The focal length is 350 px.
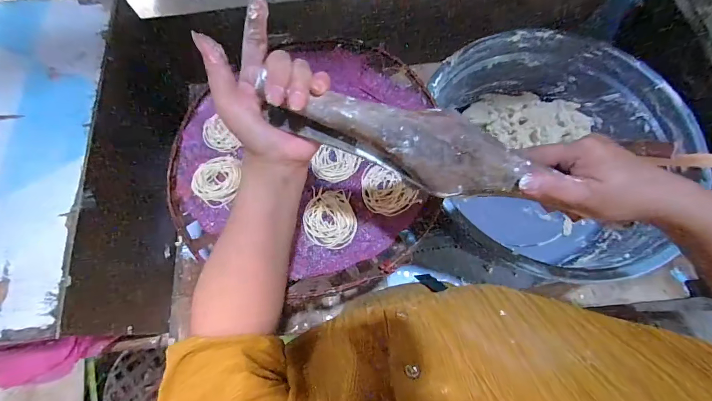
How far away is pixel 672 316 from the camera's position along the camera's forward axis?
0.571 m

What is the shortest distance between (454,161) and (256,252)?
0.184 metres

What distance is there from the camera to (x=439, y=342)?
286 millimetres

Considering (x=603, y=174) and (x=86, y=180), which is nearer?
(x=603, y=174)

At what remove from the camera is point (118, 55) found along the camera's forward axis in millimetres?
528

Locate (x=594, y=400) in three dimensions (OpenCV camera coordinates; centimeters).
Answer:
(14.9, 12.5, 21.8)

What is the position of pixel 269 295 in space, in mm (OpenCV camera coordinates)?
(-79, 87, 319)

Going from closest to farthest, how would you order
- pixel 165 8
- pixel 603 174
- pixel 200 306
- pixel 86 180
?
1. pixel 603 174
2. pixel 200 306
3. pixel 86 180
4. pixel 165 8

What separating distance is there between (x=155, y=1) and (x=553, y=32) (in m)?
0.787

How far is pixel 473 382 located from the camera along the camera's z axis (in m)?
0.242

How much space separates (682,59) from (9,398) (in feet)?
5.979

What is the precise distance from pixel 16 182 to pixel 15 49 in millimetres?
235

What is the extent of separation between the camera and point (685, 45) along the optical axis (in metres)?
0.634

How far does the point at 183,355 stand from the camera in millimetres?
299

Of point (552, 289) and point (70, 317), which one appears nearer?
point (70, 317)

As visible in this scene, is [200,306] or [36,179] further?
[36,179]

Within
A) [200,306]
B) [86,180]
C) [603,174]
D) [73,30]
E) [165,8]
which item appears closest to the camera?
[603,174]

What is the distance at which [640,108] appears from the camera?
0.578 metres

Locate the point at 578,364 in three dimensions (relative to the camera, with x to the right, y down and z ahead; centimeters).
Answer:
(15.8, 11.6, 24.8)

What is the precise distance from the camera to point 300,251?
1.442 feet

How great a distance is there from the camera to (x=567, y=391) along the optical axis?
0.228 metres

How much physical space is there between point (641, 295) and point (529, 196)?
48.9cm

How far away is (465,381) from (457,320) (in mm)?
73
